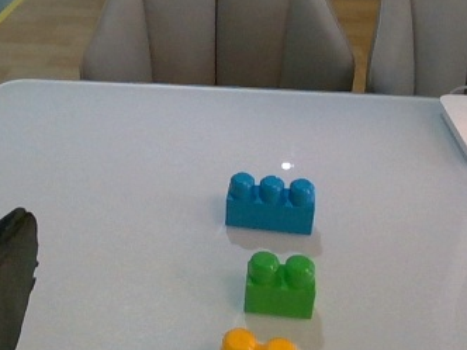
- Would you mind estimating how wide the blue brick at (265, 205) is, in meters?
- Roughly 0.060 m.
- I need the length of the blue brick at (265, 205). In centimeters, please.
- Roughly 9.4 cm.
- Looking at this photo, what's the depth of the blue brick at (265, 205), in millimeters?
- Roughly 599 mm.
